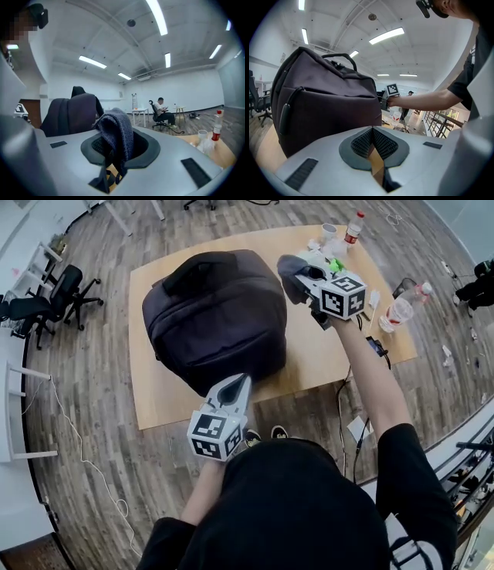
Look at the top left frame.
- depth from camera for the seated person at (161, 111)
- 169cm.
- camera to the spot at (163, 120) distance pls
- 176cm.
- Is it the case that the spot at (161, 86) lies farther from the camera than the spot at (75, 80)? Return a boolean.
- True
